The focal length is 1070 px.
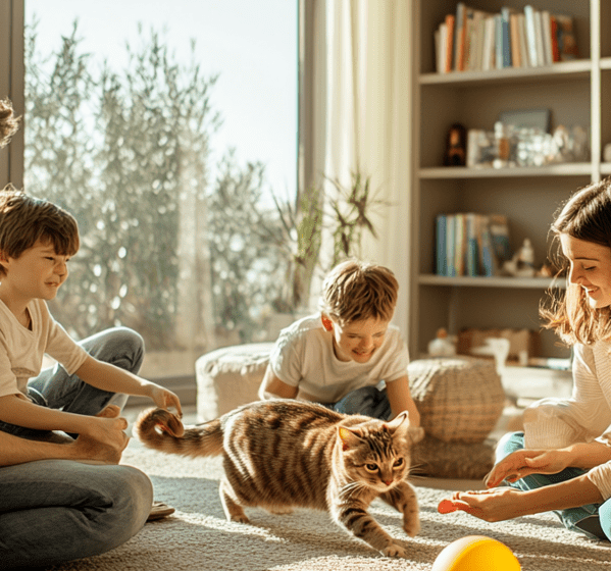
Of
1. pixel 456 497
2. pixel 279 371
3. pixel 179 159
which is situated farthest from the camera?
pixel 179 159

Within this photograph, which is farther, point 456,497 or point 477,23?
point 477,23

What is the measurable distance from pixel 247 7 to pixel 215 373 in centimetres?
218

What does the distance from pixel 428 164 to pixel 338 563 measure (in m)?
3.40

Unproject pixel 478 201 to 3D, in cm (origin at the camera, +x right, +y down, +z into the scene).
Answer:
(90, -43, 547)

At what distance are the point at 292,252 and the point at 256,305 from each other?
409mm

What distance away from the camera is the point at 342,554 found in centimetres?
225

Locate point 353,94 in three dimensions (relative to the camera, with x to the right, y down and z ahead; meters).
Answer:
(0.24, -0.94, 5.22)

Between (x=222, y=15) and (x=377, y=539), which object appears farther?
(x=222, y=15)

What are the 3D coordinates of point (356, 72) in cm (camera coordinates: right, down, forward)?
(25, -105, 524)

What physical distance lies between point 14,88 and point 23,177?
1.15 ft

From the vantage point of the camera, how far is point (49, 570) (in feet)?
6.90

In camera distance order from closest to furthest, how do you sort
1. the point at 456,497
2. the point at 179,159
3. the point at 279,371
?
the point at 456,497, the point at 279,371, the point at 179,159

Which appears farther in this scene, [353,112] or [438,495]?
[353,112]

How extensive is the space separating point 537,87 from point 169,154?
1.84 meters

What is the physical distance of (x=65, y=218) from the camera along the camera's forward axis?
237cm

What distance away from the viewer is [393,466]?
2206mm

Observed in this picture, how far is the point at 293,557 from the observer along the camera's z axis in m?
2.23

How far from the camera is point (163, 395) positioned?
239 cm

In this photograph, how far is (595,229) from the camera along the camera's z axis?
2.10m

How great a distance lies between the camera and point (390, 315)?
8.66ft

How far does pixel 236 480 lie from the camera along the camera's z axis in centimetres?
250

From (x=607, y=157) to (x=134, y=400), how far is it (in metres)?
2.36
